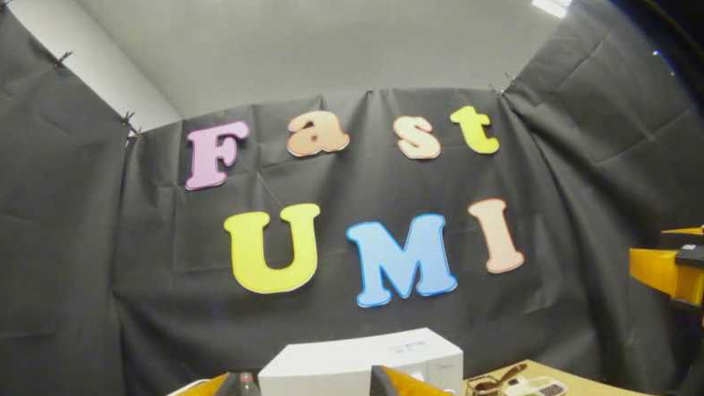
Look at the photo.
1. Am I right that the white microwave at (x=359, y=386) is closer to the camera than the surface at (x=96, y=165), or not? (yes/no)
yes
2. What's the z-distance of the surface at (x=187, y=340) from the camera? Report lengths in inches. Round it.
30 in
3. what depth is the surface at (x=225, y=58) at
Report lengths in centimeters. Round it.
220 cm
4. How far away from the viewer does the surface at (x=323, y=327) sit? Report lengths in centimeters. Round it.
86 cm
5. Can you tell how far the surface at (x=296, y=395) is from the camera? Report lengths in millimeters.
451 mm
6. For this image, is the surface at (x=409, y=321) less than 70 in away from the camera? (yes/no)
yes
